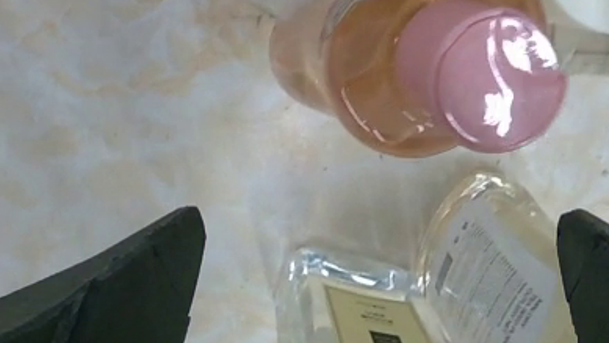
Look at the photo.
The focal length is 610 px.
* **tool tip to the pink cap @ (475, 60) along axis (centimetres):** 1.0
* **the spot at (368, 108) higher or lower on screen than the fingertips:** higher
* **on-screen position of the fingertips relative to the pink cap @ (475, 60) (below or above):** below
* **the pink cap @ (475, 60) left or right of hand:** right
